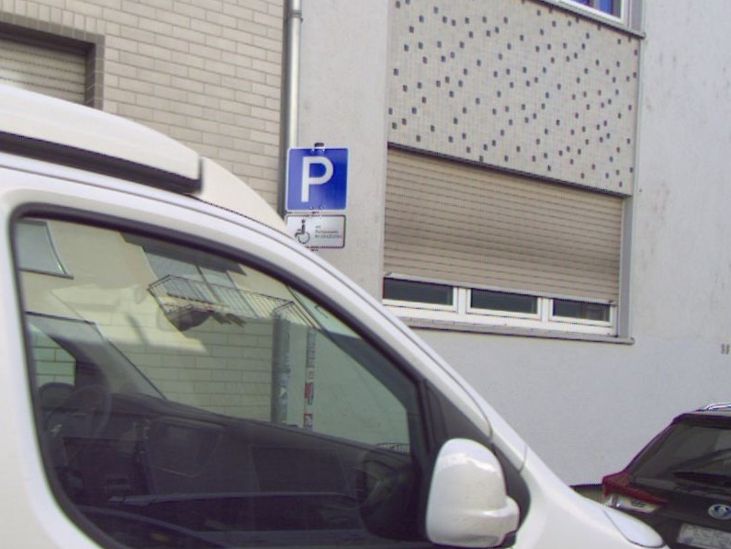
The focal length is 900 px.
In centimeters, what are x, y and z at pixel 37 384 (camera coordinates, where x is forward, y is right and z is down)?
(130, -49, 16)

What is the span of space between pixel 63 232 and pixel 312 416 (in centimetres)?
58

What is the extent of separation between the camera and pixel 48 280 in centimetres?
137

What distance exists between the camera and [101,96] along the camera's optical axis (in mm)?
1401

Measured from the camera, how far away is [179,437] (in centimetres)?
151

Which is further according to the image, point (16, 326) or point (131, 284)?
point (131, 284)

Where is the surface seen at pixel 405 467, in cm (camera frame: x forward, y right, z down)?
(179, 8, 36)

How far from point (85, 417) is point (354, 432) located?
540mm

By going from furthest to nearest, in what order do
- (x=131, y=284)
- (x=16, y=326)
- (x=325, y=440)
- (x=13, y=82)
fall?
1. (x=325, y=440)
2. (x=131, y=284)
3. (x=13, y=82)
4. (x=16, y=326)

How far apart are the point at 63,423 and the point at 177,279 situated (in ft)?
1.06

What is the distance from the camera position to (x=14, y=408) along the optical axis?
1.27 meters

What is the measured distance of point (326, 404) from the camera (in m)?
1.72

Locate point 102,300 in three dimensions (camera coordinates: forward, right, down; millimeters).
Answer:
(1458, -432, 37)

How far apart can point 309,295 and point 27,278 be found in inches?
22.0

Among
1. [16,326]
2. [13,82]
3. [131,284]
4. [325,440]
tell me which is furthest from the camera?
[325,440]

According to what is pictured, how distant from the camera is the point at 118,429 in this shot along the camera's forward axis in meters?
1.39

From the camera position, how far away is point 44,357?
1326 millimetres

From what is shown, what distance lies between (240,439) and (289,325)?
0.27m

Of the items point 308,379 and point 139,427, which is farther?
point 308,379

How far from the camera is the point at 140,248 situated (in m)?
1.54

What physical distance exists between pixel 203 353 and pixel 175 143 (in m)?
0.35

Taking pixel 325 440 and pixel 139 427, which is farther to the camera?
pixel 325 440

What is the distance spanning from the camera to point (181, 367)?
1501 millimetres
